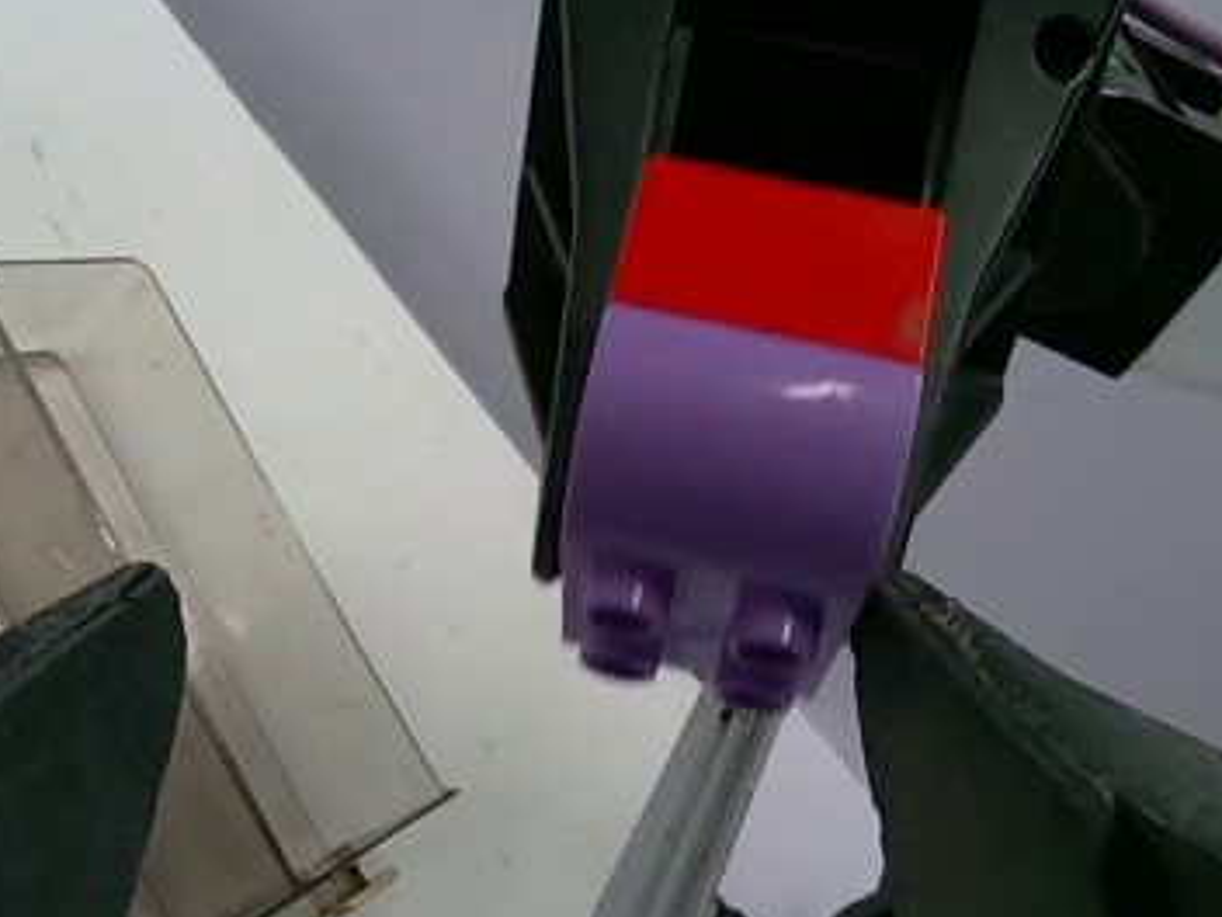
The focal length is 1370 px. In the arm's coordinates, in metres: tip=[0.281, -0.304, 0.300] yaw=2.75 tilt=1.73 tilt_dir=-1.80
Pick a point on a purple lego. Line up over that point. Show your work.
Purple lego: pixel (744, 456)
Spot straight below the gripper: (512, 596)
Offset right in the picture ≈ 0.000 m
Offset up in the picture ≈ -0.005 m (measured parallel to the ground, though from here the point appears above the landing spot)
Picture right, in the arm's axes = (cos(yaw), sin(yaw)) = (cos(2.75), sin(2.75)) = (-0.924, 0.382)
Picture up, in the arm's axes = (-sin(yaw), cos(yaw)) = (-0.382, -0.924)
Move = offset right * picture right + offset up * picture up = 0.000 * (-0.924, 0.382) + (-0.005) * (-0.382, -0.924) = (0.002, 0.005) m
Target = tip + move = (0.281, -0.304) + (0.002, 0.005) = (0.283, -0.299) m
Length of the move = sqrt(0.002^2 + 0.005^2) = 0.005 m
Already lined up (within 0.02 m)? 0.005 < 0.02, so yes
